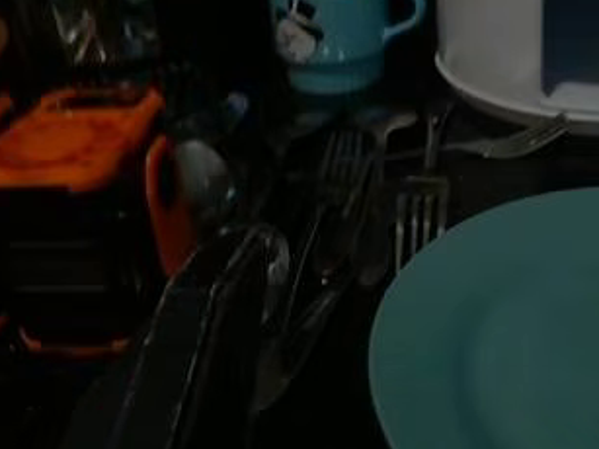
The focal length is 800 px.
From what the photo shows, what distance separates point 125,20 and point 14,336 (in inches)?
9.63

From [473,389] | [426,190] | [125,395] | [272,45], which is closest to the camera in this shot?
[125,395]

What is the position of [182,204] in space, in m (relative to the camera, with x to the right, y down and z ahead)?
(-0.052, -0.010, 0.369)

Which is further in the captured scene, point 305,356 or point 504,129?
point 504,129

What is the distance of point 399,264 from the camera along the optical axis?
14.63 inches

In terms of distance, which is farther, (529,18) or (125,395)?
(529,18)

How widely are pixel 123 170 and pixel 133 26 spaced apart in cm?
24.1

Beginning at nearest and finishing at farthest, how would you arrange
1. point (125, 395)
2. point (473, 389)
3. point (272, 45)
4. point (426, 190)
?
point (125, 395)
point (473, 389)
point (426, 190)
point (272, 45)

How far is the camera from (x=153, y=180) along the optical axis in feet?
1.11

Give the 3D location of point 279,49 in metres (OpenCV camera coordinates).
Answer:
(-0.014, -0.124, 0.560)

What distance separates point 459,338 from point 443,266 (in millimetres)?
42

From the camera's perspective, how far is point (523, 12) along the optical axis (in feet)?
1.44

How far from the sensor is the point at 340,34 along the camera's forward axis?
530mm

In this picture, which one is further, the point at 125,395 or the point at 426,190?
the point at 426,190

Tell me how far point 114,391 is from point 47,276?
0.28 metres

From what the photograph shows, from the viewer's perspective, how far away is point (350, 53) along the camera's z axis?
53.8 centimetres

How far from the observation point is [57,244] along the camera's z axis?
0.33 metres

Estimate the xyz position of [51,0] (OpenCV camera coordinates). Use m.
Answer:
(-0.164, -0.148, 0.532)

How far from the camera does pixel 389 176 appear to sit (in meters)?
0.44

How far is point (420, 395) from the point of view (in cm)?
28.6

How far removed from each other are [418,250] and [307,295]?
0.05 metres

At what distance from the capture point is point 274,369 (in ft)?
1.08

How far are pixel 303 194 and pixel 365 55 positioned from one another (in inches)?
5.98
